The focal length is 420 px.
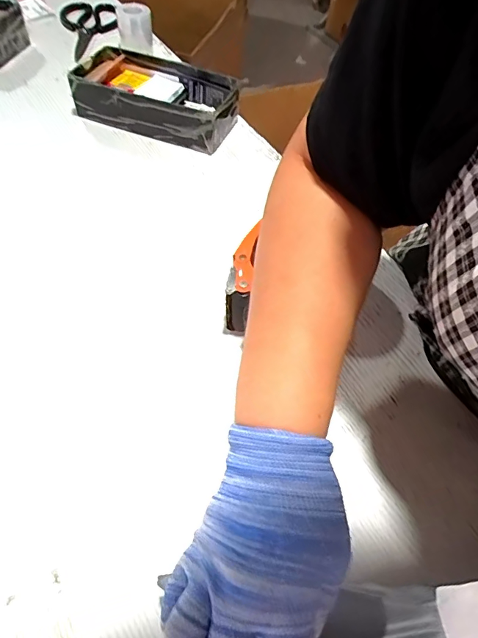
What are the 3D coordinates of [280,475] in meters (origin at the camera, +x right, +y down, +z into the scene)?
(0.023, 0.087, 0.228)

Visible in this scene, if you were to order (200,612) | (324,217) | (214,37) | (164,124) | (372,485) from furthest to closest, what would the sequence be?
(214,37), (164,124), (372,485), (324,217), (200,612)

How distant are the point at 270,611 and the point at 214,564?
37 millimetres

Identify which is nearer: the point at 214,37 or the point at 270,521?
the point at 270,521

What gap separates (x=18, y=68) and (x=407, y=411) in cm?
75.4

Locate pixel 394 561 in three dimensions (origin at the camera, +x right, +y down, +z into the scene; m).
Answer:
(0.112, 0.174, 0.296)

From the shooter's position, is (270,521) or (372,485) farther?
(372,485)

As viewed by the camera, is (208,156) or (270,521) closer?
(270,521)

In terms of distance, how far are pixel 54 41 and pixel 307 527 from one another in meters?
0.89

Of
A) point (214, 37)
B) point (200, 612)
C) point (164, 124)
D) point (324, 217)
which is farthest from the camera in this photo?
point (214, 37)

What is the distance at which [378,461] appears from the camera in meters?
0.34

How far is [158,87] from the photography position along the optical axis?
2.008 ft

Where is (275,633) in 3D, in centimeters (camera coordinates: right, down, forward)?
(1.7, 14.8, 19.4)

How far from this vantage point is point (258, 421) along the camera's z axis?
0.794 feet

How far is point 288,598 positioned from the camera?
0.20m

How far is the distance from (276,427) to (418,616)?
0.12 meters

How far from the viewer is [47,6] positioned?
0.78 metres

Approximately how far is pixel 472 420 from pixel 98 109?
58.5 centimetres

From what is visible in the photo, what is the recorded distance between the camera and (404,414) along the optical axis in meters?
0.36

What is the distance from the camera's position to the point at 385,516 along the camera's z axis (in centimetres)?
31.4

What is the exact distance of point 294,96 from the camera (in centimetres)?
115.1

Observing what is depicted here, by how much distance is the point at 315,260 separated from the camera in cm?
27.1

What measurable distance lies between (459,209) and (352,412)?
0.21 m
